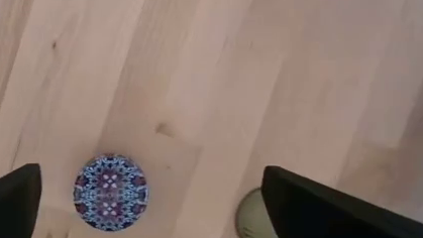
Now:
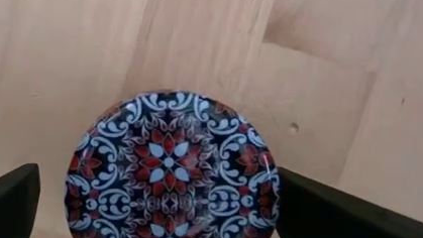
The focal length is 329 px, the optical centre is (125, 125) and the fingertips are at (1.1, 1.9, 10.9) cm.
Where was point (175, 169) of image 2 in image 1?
[112, 183]
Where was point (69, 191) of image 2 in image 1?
[75, 190]
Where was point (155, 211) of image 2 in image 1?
[105, 197]
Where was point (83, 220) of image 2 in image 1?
[79, 200]
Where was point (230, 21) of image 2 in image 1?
[142, 122]
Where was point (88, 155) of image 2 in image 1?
[82, 178]
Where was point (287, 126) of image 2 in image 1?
[165, 167]
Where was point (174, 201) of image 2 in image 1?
[111, 194]
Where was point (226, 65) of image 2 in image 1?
[139, 141]
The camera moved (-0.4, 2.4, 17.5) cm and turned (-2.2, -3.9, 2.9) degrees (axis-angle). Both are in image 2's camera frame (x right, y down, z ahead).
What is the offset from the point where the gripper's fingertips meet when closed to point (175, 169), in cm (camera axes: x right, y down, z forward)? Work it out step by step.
In image 1: (112, 183)
Lens distortion: small
Without the rotation = (112, 183) rotated by (2.2, 3.9, -2.9) degrees = (137, 170)
Disparity in x = 137 - 175 = -38 px
Pixels from centre = 137 - 125 = 12 px
Depth = (focal length * move right - pixels from centre * move ahead) / disparity = (329 * (-0.4) - 12 * 17.5) / (-38) = (-131.6 - 210) / (-38) = -341.6 / (-38) = 9.0 cm
Right of the camera = (x - centre x) * depth / focal length = (175 - 125) * 9.0 / 329 = 1.4 cm
Down from the camera = (y - centre y) * depth / focal length = (169 - 125) * 9.0 / 329 = 1.2 cm
From the fingertips = (right, down, depth) - fingertips = (1.4, 1.2, 9.0) - (1.1, 1.9, 10.9) = (0.3, -0.7, -1.9) cm
Is that point where the fingertips would close? maybe
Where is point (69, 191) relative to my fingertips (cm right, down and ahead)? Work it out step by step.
In image 1: (75, 190)
Lens distortion: small
Without the rotation = (75, 190) rotated by (2.2, 3.9, -2.9) degrees = (101, 178)
Disparity in x = 101 - 69 = 32 px
Pixels from centre = 101 - 125 = -24 px
Depth = (focal length * move right - pixels from centre * move ahead) / disparity = (329 * (-0.4) - (-24) * 17.5) / 32 = (-131.6 - (-420)) / 32 = 288.4 / 32 = 9.0 cm
Right of the camera = (x - centre x) * depth / focal length = (69 - 125) * 9.0 / 329 = -1.5 cm
Down from the camera = (y - centre y) * depth / focal length = (191 - 125) * 9.0 / 329 = 1.8 cm
From the fingertips = (right, down, depth) - fingertips = (-1.5, 1.8, 9.0) - (1.1, 1.9, 10.9) = (-2.6, -0.1, -1.9) cm
Is that point where the fingertips would close? maybe
